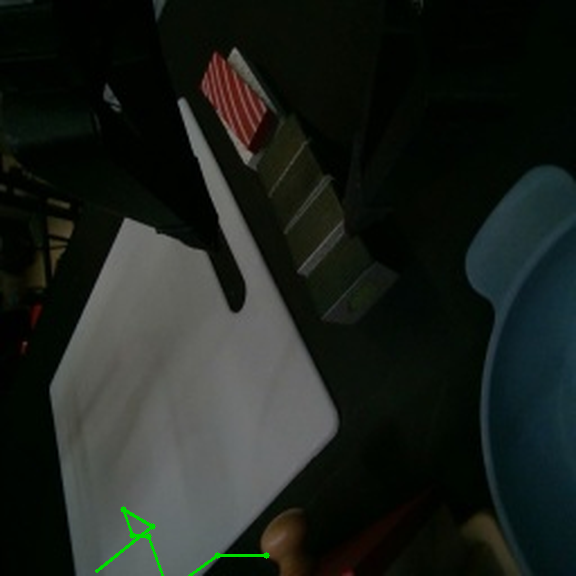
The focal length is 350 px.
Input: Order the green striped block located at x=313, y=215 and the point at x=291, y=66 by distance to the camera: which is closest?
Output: The green striped block located at x=313, y=215
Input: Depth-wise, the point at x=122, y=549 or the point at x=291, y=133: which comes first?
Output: The point at x=291, y=133
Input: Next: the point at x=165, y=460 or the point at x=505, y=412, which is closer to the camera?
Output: The point at x=505, y=412
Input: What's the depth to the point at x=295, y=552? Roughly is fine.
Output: 15 centimeters
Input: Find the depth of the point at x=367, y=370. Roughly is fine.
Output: 21 centimeters
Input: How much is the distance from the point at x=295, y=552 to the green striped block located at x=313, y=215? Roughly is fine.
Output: 12 centimeters
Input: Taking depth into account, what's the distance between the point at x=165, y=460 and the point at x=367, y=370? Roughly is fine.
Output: 20 centimeters
